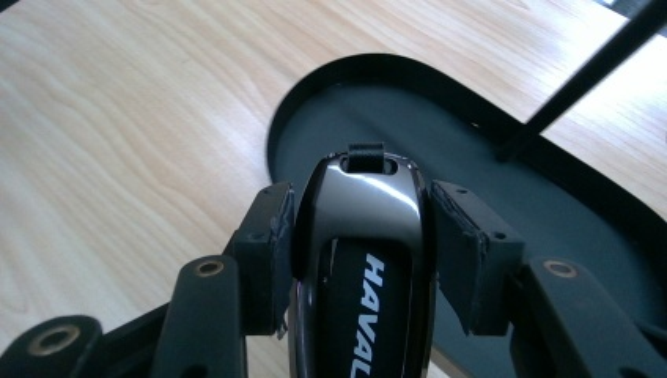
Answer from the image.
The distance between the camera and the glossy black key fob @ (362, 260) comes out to 86 mm.
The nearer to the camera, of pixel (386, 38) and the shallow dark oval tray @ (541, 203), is the shallow dark oval tray @ (541, 203).
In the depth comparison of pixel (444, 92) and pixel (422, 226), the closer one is pixel (422, 226).
